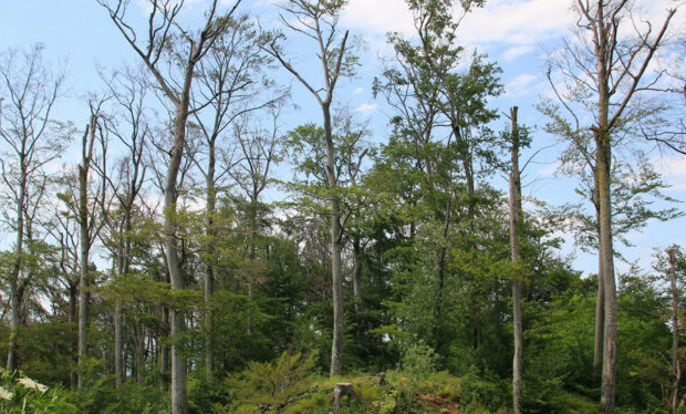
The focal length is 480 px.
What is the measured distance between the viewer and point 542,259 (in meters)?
17.0

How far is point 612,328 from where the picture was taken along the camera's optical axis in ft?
37.7

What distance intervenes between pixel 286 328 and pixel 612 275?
1188 centimetres

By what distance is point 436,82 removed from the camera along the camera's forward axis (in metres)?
18.1

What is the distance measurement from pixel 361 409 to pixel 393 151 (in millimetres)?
11626

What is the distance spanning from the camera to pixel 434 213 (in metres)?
16.9

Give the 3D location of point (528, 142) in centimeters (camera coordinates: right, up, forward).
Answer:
(584, 204, 1526)

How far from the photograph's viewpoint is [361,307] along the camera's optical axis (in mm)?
19934

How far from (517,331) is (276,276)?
40.1 feet

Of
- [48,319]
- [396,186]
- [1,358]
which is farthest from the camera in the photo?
[48,319]

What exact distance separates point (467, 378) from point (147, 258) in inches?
643

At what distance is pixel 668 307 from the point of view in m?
11.8

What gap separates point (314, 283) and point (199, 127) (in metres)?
9.15

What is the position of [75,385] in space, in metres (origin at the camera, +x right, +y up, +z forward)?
(-12.72, -8.51, 22.72)

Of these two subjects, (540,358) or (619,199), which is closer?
(540,358)

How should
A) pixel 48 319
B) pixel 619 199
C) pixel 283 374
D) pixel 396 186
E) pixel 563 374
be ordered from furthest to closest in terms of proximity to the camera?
pixel 48 319 > pixel 396 186 > pixel 619 199 > pixel 563 374 > pixel 283 374

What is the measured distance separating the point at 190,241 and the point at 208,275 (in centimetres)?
445

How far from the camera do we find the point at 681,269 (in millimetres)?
14756

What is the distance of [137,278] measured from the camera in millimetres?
11098

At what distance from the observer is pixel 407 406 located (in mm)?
8778

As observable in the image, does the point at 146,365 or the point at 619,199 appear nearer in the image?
the point at 619,199

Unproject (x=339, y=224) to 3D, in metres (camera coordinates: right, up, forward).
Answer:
(-0.12, -0.52, 14.62)

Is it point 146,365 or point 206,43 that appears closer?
point 206,43
